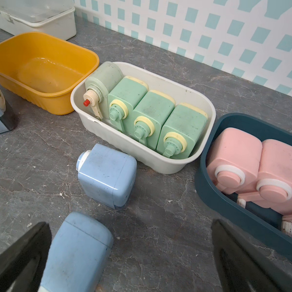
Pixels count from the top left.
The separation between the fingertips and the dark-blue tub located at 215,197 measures 16.8 cm.
